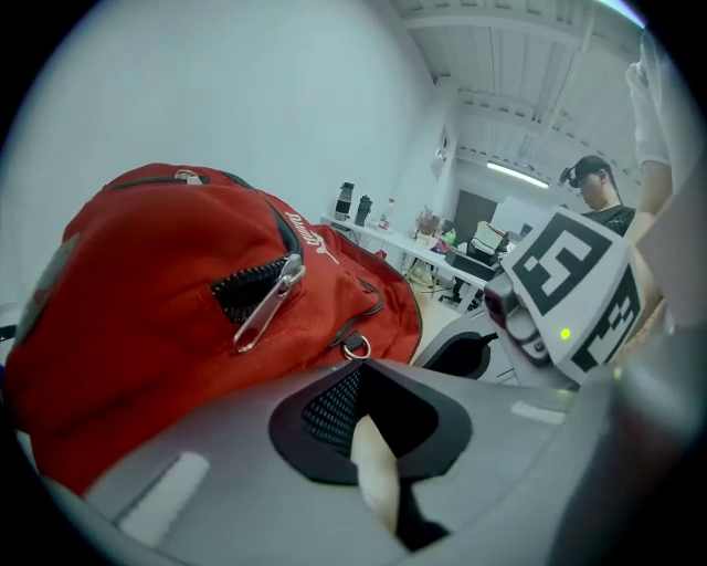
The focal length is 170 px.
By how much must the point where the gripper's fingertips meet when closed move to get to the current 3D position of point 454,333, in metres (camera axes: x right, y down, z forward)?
(0.084, -0.005, 0.031)

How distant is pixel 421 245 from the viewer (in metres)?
1.103

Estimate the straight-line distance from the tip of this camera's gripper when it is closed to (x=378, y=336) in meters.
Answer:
0.091

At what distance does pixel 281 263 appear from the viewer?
0.235 feet

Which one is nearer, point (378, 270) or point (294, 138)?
point (378, 270)

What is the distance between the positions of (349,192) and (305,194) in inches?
10.95

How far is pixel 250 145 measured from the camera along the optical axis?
55.5 centimetres

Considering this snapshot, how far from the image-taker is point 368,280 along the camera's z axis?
340 millimetres

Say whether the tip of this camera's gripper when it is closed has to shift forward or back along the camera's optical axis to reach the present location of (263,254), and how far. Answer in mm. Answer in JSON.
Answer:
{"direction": "back", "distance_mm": 37}

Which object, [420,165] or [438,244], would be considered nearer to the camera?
[438,244]

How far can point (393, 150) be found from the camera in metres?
1.339

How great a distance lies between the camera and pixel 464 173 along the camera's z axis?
339.1 cm

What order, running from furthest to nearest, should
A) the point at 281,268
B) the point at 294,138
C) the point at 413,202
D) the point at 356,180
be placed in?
the point at 413,202, the point at 356,180, the point at 294,138, the point at 281,268

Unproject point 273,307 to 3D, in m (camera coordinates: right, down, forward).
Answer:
(-0.038, 0.012, 0.069)

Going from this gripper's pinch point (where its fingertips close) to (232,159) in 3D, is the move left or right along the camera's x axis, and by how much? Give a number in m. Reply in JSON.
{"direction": "left", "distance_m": 0.558}

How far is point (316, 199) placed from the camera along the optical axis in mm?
1012

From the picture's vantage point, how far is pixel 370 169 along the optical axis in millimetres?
1252

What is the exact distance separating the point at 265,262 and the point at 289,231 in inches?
1.32

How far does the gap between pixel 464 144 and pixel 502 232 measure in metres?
2.782

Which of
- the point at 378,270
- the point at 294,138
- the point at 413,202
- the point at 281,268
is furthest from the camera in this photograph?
the point at 413,202

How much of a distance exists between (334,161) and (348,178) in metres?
0.190

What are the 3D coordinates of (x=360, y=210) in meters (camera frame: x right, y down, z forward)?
(0.022, -0.472, 1.049)

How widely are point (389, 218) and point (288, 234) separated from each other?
104.3 centimetres

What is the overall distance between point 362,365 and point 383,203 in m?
1.791

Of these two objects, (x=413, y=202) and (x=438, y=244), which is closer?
(x=438, y=244)

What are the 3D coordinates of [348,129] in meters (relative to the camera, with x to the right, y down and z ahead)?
(-0.059, -1.023, 0.889)

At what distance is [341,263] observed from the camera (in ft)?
1.182
